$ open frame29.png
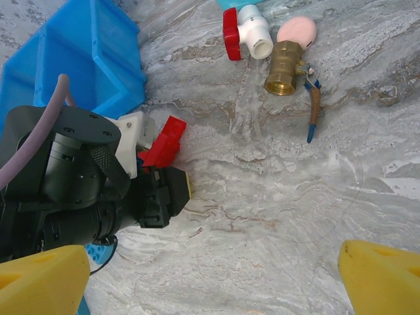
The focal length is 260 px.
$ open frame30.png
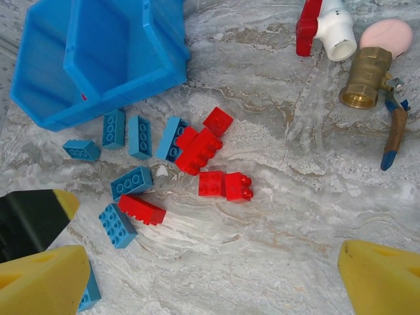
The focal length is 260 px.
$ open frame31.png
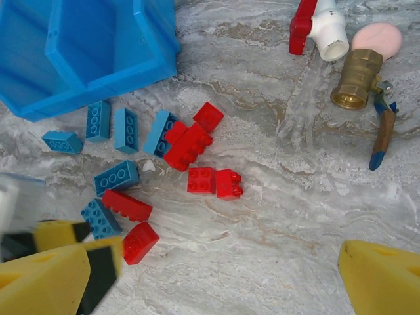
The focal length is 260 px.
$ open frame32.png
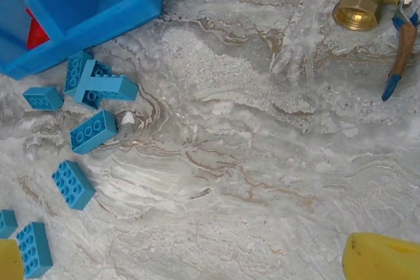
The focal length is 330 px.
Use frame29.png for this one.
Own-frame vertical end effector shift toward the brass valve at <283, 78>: up
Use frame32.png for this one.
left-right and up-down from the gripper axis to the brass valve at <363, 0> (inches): right 6, up 2
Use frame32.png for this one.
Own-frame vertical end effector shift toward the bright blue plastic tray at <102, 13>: up
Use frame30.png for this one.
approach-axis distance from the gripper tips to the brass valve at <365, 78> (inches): 8
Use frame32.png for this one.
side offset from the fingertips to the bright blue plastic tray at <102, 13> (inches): left 4
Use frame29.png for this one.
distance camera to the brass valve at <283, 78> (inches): 12
